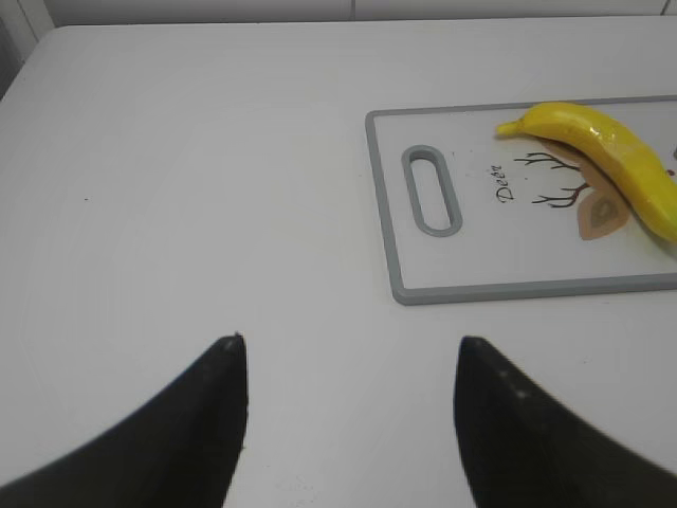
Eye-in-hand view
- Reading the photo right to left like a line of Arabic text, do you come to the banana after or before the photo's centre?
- before
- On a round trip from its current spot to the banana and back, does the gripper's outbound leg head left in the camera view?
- no
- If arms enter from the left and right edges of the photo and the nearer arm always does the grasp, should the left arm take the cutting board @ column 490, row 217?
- no
